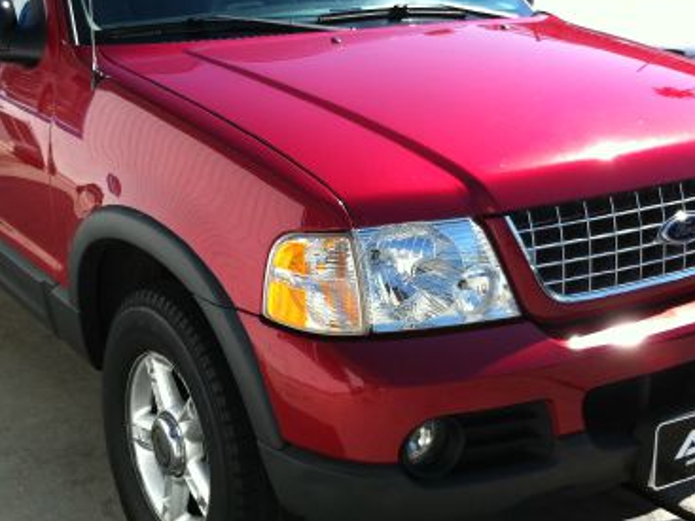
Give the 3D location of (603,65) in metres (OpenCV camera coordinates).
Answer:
(0.71, -0.54, 3.21)

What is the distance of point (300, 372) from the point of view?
7.91ft

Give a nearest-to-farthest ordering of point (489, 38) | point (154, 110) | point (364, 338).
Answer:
point (364, 338) → point (154, 110) → point (489, 38)

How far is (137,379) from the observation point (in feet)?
9.95

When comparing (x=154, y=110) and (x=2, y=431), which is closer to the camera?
(x=154, y=110)

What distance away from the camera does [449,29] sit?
353 centimetres

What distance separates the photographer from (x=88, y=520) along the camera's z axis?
337 cm

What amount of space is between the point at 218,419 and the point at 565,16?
5.47 meters

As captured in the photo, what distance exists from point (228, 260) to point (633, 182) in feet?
2.98

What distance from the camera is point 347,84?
292 centimetres

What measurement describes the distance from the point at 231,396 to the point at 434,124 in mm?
766

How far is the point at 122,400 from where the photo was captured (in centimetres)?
306

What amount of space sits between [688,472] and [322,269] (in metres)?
0.97

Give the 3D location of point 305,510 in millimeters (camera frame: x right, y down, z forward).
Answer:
(-86, 517, 2477)

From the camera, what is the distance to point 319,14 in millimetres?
3562

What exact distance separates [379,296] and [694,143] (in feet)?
2.92

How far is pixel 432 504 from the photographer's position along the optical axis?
7.88ft

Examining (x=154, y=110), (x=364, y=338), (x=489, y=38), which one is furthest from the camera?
(x=489, y=38)

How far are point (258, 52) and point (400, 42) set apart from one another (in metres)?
0.41

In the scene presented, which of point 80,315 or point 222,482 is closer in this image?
point 222,482

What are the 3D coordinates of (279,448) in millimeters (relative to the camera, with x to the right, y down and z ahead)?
(-142, 389, 2477)

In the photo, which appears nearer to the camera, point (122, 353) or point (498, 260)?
point (498, 260)

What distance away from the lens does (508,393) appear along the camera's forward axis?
2403 mm
